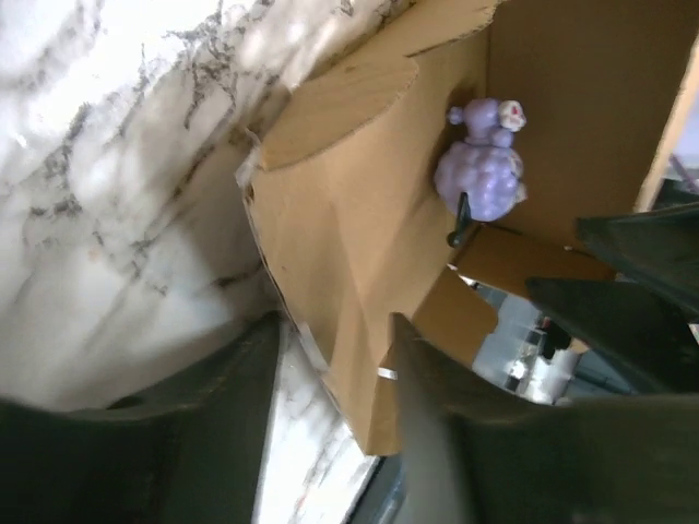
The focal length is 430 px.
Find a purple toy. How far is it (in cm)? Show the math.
Location: (482, 166)
Edge pixels: (480, 99), (480, 221)
Size in pixels = 221 - 99 = 122 px
Physical size ~ 5.5 cm
Distance from the camera = focal length * physical size / size in pixels = 430 * 5.5 / 122 = 19.4 cm
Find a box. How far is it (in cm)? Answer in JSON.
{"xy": [351, 218], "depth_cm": 17.0}
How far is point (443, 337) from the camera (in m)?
0.261
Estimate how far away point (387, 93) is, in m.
0.096
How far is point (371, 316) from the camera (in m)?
0.217
